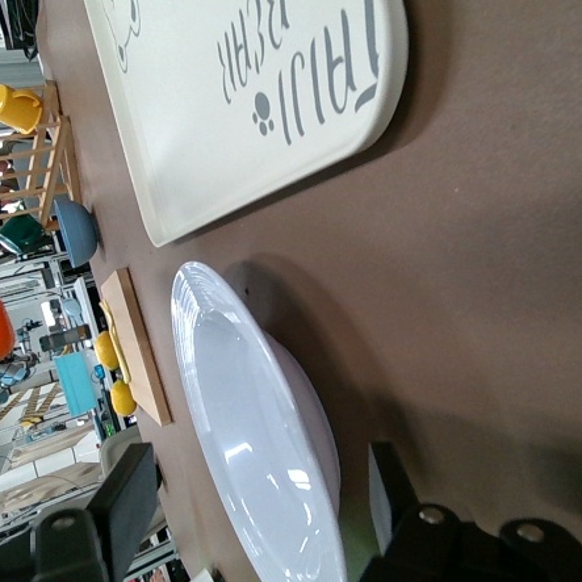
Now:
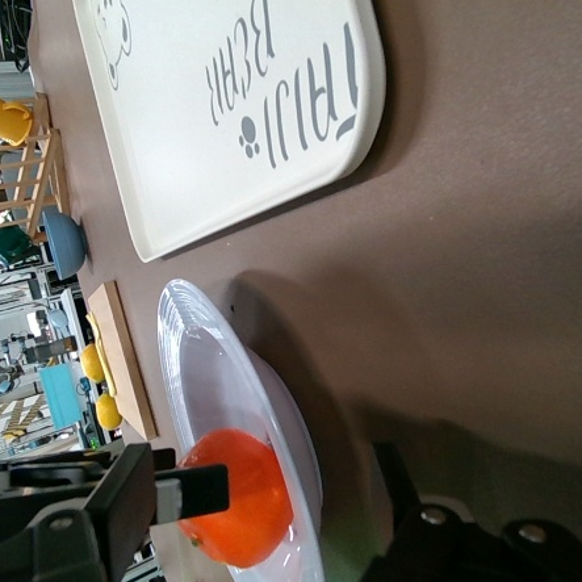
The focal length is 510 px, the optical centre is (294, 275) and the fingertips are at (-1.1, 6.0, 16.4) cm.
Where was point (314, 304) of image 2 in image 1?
[332, 284]
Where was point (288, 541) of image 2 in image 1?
[306, 525]
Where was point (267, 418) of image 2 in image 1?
[284, 402]
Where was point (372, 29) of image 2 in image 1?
out of view
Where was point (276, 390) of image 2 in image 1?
[293, 374]
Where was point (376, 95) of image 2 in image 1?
[398, 61]
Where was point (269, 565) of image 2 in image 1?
[287, 549]
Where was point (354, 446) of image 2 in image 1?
[374, 431]
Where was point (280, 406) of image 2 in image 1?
[298, 390]
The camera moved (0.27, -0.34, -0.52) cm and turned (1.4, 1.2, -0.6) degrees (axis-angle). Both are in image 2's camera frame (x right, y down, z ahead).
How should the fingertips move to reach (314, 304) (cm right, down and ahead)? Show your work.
Match in image 1: (332, 284)
Lens distortion: small
Without the rotation = (332, 284) rotated by (-1.4, -1.2, 0.6) degrees = (321, 297)
Shift in x = 321 - 314 = 7 px, too small to triangulate
Estimated depth ≈ 23.0 cm
Right of the camera = (x - centre x) × depth / focal length = (314 - 294) × 23.0 / 510 = 0.9 cm
Down from the camera = (y - centre y) × depth / focal length = (304 - 275) × 23.0 / 510 = 1.3 cm
Offset = (right, down, depth) - fingertips = (0.9, 1.3, 23.0) - (-1.1, 6.0, 16.4) = (2.0, -4.7, 6.6) cm
If I closed now, would that point be between the fingertips? no
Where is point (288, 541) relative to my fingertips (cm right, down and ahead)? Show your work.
Match in image 1: (306, 525)
Lens distortion: small
Without the rotation = (306, 525) rotated by (-1.4, -1.2, 0.6) degrees = (293, 541)
Shift in x = 293 - 288 = 5 px, too small to triangulate
Estimated depth ≈ 28.7 cm
Right of the camera = (x - centre x) × depth / focal length = (288 - 294) × 28.7 / 510 = -0.3 cm
Down from the camera = (y - centre y) × depth / focal length = (541 - 275) × 28.7 / 510 = 15.0 cm
Offset = (right, down, depth) - fingertips = (-0.3, 15.0, 28.7) - (-1.1, 6.0, 16.4) = (0.8, 9.0, 12.3) cm
If I closed now, would that point be between the fingertips? no
